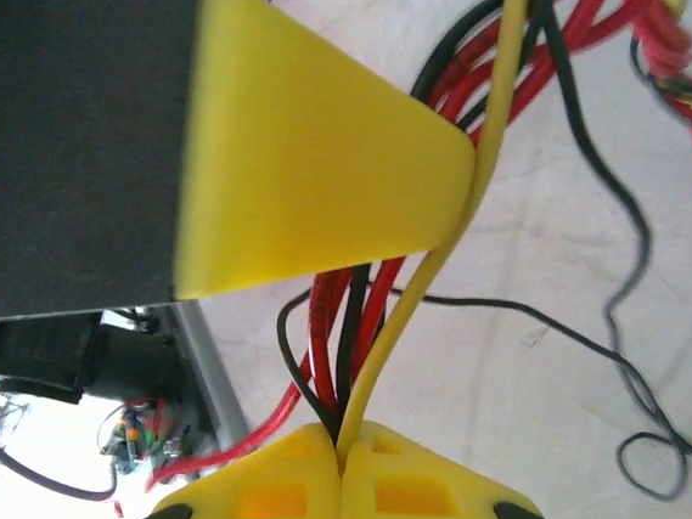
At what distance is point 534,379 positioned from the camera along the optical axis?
0.192 metres

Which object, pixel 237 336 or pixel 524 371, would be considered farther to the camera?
pixel 237 336

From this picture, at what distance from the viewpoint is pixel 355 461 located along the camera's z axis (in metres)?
0.074

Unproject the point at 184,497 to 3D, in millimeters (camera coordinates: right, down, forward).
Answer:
(-22, 33, 64)

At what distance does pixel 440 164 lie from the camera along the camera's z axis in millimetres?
66

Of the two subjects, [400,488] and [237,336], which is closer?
[400,488]

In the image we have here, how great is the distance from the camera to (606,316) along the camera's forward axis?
181mm

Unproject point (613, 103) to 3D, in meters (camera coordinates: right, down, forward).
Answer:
(0.115, -0.067, 0.210)

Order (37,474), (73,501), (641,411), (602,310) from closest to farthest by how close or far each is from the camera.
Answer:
(641,411) < (602,310) < (37,474) < (73,501)

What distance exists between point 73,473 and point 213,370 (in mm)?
288

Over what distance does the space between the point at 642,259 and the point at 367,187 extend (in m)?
0.161

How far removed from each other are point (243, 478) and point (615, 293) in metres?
0.163

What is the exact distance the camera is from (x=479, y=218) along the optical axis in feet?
0.787

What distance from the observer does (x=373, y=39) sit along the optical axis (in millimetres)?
370

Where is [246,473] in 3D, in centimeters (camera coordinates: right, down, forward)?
(-1.5, 3.2, 7.1)

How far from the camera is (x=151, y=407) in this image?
39.5cm

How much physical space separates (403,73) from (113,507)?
1.446 feet

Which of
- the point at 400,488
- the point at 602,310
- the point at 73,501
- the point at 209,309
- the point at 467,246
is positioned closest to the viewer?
the point at 400,488

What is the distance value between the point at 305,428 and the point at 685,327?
143 millimetres

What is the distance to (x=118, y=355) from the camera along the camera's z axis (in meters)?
0.366

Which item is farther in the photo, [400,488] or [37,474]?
[37,474]

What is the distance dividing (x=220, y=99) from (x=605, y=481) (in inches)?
7.04

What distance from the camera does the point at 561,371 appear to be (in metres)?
0.186
